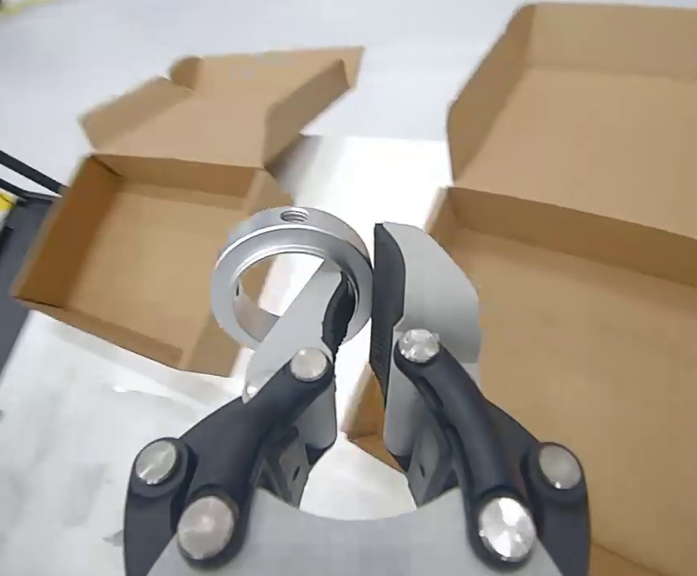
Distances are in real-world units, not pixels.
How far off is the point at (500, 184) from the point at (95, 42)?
261.8 centimeters
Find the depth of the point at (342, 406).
37.9 centimeters
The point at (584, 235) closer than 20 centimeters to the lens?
no
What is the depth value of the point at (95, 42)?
204.8 centimeters
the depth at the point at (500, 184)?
31.0 centimeters
